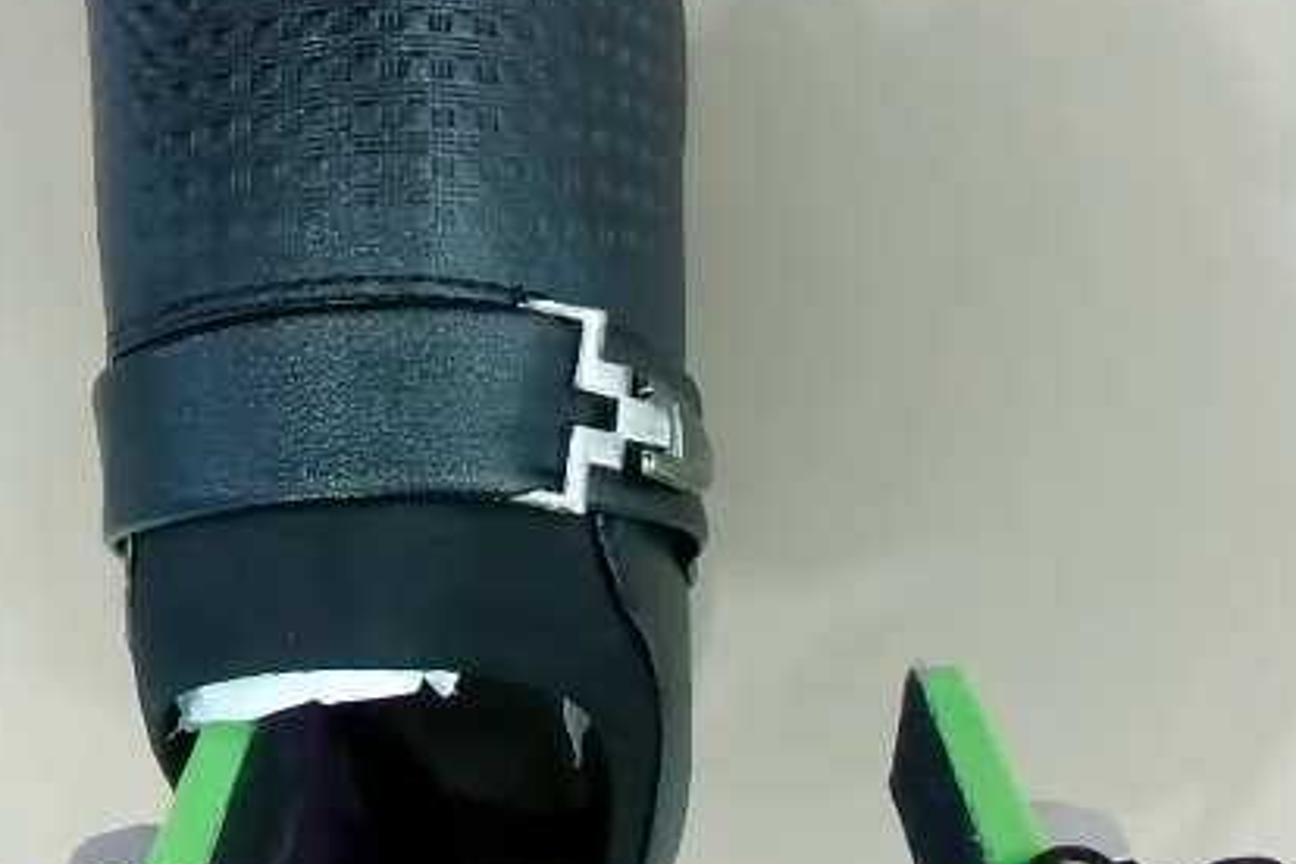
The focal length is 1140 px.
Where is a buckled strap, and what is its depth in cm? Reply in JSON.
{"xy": [408, 402], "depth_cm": 12.3}
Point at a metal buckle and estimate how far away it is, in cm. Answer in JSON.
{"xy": [658, 421], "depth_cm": 13.8}
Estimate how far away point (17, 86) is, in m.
0.194
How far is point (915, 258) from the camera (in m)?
0.198
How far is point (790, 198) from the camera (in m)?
0.195
